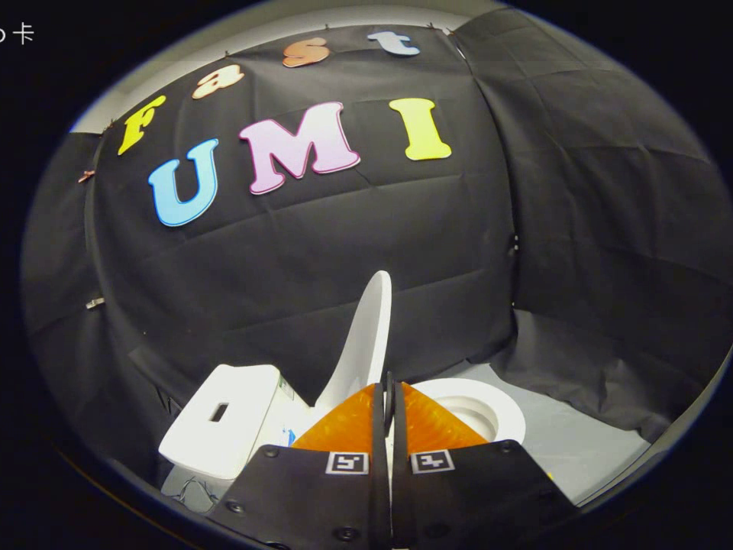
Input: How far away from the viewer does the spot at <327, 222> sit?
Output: around 76.6 cm
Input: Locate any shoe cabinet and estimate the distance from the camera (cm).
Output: no shoe cabinet in view
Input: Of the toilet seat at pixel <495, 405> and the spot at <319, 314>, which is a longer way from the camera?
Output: the spot at <319, 314>
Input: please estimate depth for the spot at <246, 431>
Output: around 29.8 cm
